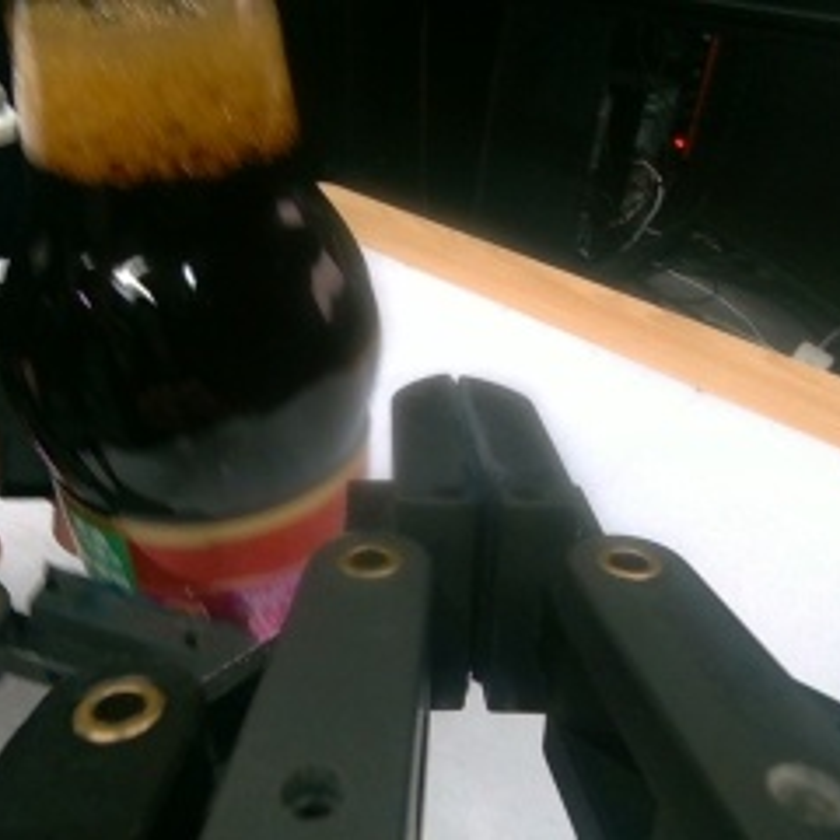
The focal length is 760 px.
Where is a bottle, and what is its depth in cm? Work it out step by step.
Location: (187, 330)
Opposite edges: (1, 318), (376, 318)
Size in the image = 376 − 1 = 375 px
Actual size ≈ 5.9 cm
Distance = focal length × actual size / size in the image = 760 × 5.9 / 375 = 12.0 cm
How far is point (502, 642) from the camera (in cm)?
8.0
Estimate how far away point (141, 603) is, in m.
0.14
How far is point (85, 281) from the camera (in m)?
0.11
